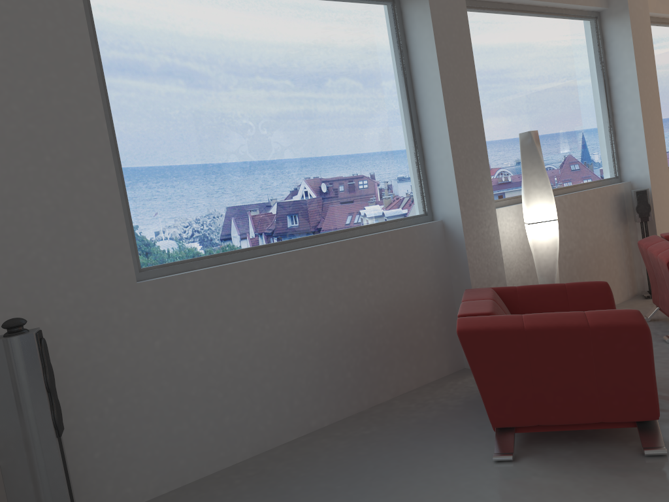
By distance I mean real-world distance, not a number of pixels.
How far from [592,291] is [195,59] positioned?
2.91 metres

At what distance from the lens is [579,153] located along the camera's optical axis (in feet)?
19.1

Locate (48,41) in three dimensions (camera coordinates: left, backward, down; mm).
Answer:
(1492, -3018, -1091)

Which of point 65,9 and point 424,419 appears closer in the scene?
point 65,9

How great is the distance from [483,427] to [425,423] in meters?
0.37

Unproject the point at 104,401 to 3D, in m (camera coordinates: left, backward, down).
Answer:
(1.23, -3.11, 0.81)

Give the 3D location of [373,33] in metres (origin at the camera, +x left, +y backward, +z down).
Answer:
(-0.30, -4.40, -1.65)

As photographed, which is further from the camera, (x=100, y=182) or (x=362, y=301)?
(x=362, y=301)

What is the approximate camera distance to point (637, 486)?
256 centimetres

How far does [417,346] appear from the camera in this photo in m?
4.37

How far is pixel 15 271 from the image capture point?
2900 millimetres

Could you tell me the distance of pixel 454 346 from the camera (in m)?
4.59

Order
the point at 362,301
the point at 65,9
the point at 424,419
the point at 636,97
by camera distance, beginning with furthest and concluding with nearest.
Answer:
the point at 636,97
the point at 362,301
the point at 424,419
the point at 65,9

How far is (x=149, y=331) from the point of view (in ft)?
10.7

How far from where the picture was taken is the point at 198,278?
3433 millimetres

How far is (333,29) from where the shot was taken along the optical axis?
419 cm

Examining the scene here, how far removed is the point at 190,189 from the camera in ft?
11.7

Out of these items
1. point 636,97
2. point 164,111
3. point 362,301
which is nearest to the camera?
point 164,111

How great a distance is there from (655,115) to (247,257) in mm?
4783

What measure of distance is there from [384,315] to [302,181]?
1132mm

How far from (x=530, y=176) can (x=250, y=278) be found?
2424mm

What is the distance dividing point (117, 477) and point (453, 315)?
2666 millimetres

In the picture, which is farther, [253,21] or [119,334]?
[253,21]
